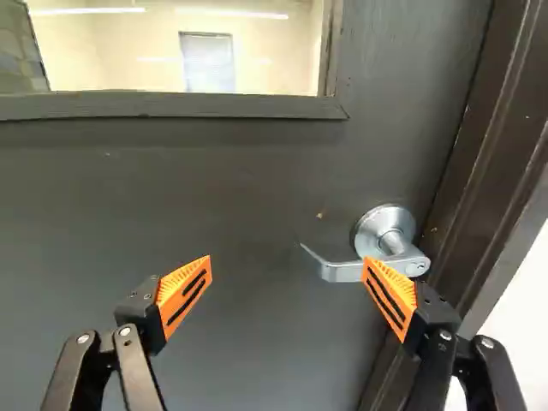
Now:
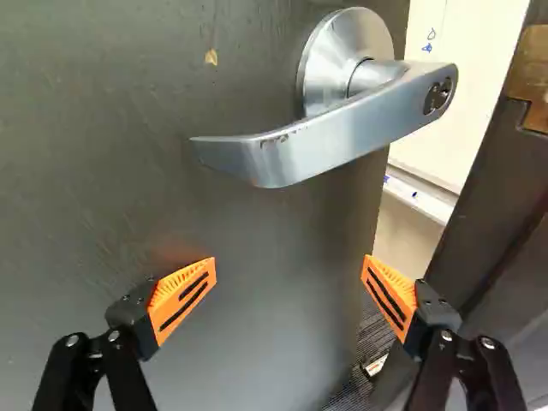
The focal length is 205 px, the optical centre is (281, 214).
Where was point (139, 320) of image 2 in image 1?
on the gripper
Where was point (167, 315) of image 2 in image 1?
moved
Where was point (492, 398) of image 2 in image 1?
on the gripper
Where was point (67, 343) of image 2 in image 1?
on the gripper
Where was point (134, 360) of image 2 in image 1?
on the gripper
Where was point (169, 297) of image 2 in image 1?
moved
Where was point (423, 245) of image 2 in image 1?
hidden
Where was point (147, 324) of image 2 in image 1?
on the gripper
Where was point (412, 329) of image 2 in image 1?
on the gripper
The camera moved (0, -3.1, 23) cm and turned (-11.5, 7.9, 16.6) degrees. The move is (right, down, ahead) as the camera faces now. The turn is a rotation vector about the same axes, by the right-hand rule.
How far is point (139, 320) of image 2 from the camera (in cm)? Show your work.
Same point in image 1: it moves with the camera, so can't triangulate
Estimated depth ≈ 10.6 cm
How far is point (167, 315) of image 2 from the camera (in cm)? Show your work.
Same point in image 1: it moved, so can't triangulate
Estimated depth ≈ 12.5 cm
